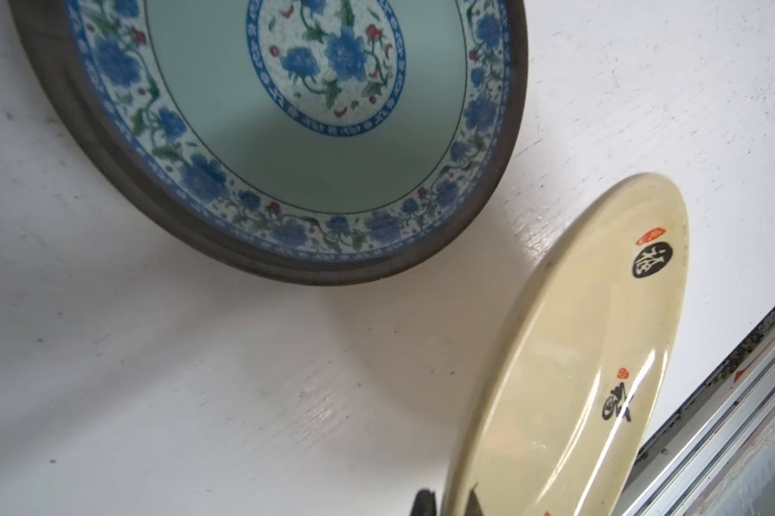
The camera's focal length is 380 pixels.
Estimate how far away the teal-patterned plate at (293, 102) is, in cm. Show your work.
Real span ≈ 14.2 cm
Opposite edges: (65, 120), (520, 120)
Apparent span = 520 − 65 = 455 px
Depth = focal length × real span / apparent span = 380 × 14.2 / 455 = 11.9 cm
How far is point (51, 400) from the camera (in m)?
0.119
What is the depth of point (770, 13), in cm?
24.2
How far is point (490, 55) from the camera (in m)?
0.154
